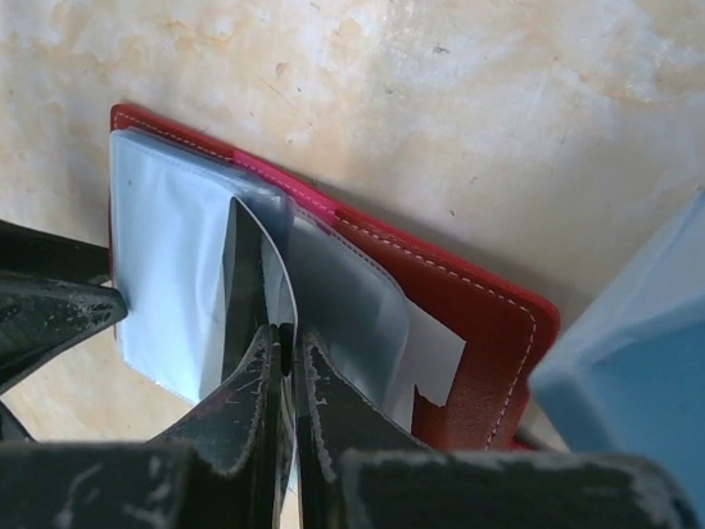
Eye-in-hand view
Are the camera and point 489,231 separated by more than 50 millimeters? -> Yep
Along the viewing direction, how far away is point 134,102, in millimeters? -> 184 millimeters
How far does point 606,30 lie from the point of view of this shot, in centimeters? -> 10.2 centimeters
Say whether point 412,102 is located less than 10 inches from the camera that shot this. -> Yep
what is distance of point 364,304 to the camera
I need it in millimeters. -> 145 millimeters
